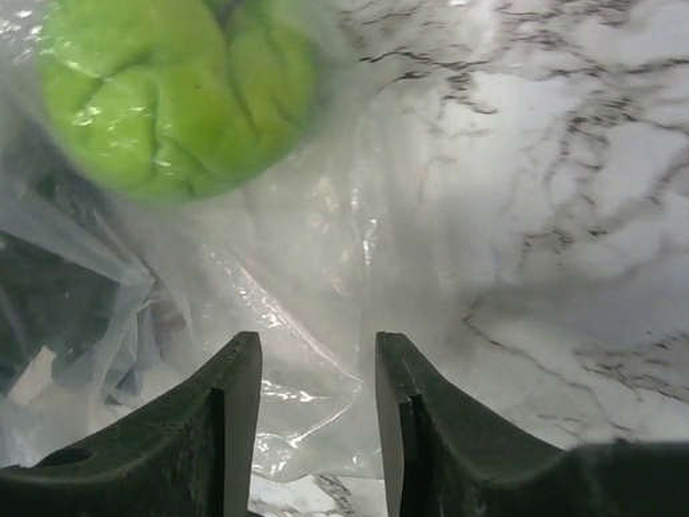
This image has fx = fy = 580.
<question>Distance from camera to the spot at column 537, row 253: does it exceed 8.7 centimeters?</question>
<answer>Yes</answer>
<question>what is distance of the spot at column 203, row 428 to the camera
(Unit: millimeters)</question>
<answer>It's about 87 millimeters away.</answer>
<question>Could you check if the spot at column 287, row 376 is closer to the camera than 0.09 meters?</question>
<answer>No</answer>
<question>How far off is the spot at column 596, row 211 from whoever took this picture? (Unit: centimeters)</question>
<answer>I'd estimate 13.5 centimeters.</answer>
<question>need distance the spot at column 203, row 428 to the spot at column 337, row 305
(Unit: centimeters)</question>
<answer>Around 11.1 centimeters.</answer>
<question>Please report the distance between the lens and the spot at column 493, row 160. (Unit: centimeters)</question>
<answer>Roughly 14.6 centimeters from the viewpoint.</answer>
